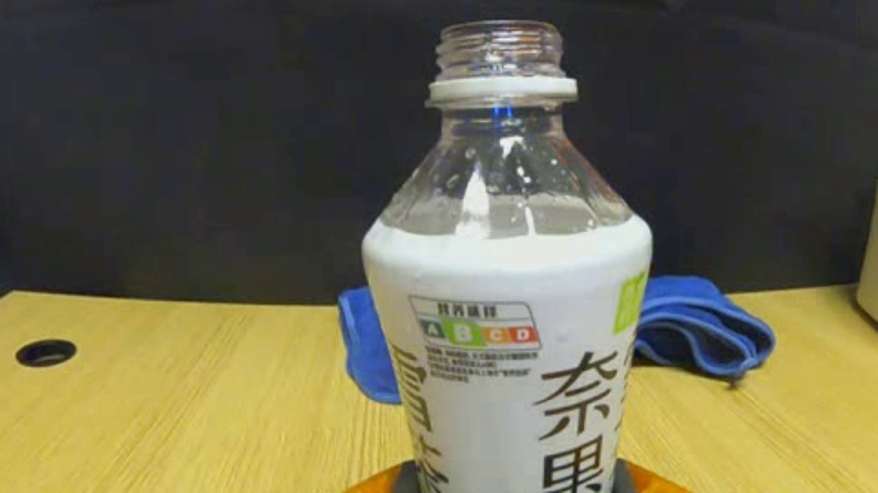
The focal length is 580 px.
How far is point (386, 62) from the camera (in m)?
0.43
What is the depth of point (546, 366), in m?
0.09
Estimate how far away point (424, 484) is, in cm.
11.5
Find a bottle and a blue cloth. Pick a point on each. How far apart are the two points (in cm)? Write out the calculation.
Bottle: at (504, 245), depth: about 8.8 cm
Blue cloth: at (707, 336), depth: about 39.0 cm
Difference across the image: about 16.6 cm
Depth difference = 39.0 - 8.8 = 30.2 cm
Total distance = sqrt(difference across the image^2 + depth difference^2) = sqrt(16.6^2 + 30.2^2) = 34.5 cm
